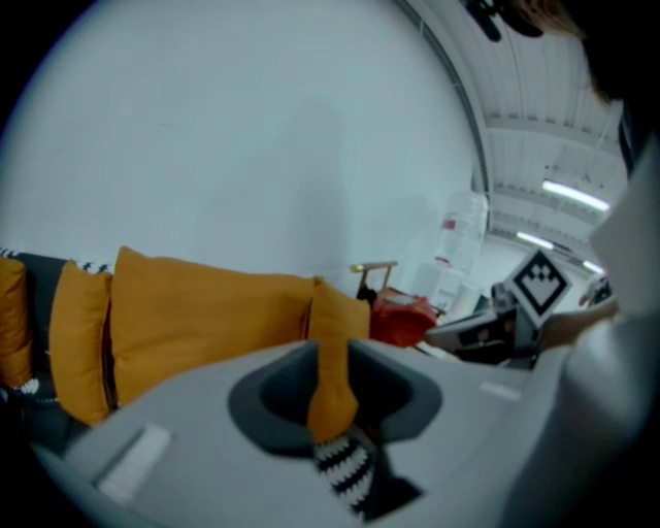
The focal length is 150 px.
<question>Depth of the cushion at (338, 321) from the viewer, in cm? A rough figure will do. Digits only.</question>
<answer>29</answer>
<question>For the spot at (337, 128) and the spot at (375, 281), which is farther from the camera?</question>
<answer>spot at (375, 281)</answer>
<question>Which is closest to the camera between the spot at (427, 326) and the spot at (209, 197)?</question>
<answer>spot at (209, 197)</answer>
<question>What's the distance from my viewpoint to the spot at (319, 250), in cm? A rough figure will do. Digits only.</question>
<answer>52</answer>
